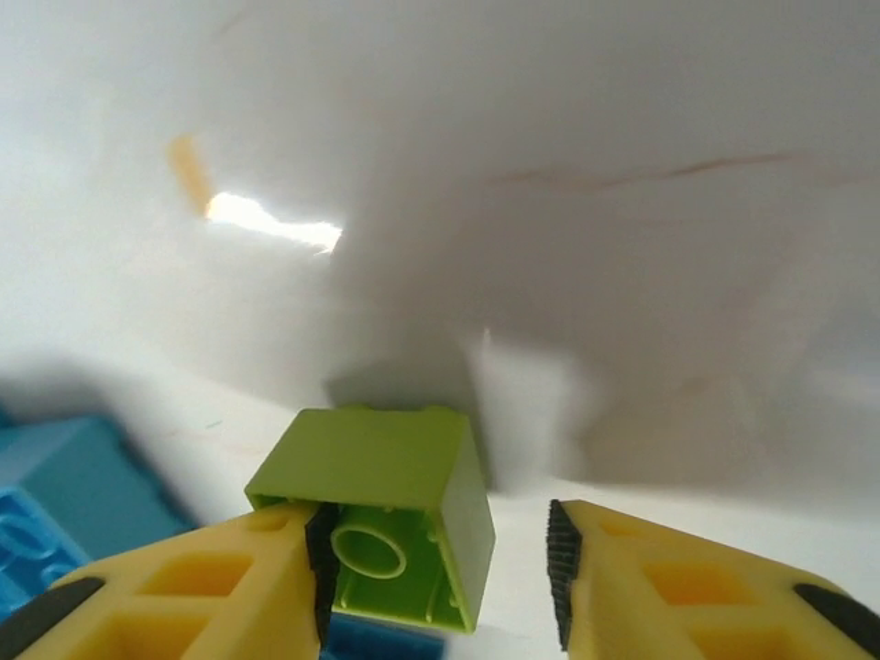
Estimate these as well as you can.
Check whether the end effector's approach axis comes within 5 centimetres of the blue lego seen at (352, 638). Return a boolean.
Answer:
false
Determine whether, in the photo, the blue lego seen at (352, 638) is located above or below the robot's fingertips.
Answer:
below
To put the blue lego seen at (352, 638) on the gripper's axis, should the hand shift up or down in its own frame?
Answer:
down
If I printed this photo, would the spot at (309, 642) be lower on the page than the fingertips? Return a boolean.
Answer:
true
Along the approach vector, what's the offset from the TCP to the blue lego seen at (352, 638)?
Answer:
19 millimetres
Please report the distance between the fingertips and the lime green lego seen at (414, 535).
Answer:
8 millimetres
